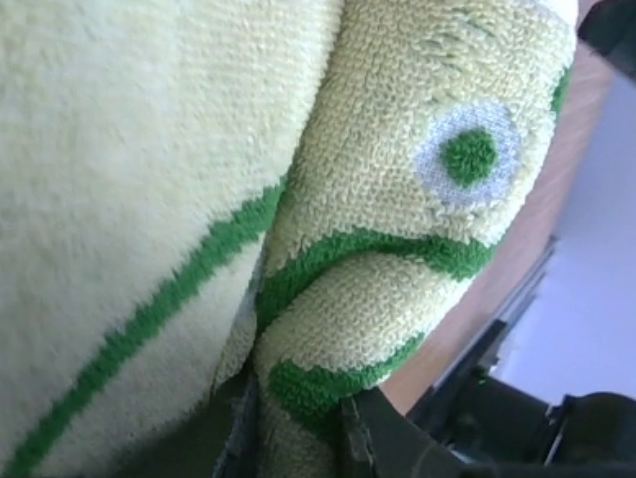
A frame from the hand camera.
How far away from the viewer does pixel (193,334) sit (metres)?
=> I'd say 0.105 metres.
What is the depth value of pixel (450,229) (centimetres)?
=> Somewhere near 11.8 centimetres.
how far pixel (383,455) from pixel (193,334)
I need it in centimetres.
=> Estimated: 3.8 centimetres.
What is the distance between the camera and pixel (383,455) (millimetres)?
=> Estimated at 86 millimetres.
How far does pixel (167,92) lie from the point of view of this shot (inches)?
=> That's 3.4 inches.
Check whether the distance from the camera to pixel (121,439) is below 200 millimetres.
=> Yes.
